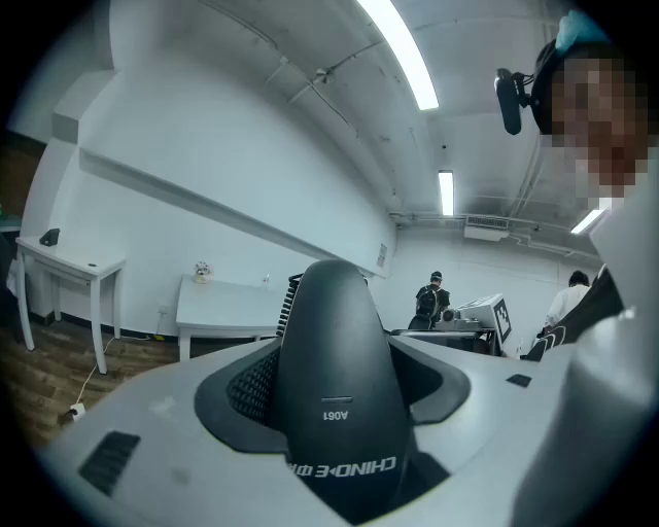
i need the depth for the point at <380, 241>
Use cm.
358.8
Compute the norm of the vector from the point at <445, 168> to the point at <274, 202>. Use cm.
281.9
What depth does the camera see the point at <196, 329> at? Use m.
0.557
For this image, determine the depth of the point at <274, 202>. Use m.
1.622
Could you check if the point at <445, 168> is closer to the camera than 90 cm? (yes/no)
no
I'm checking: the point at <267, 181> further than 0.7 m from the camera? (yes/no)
yes
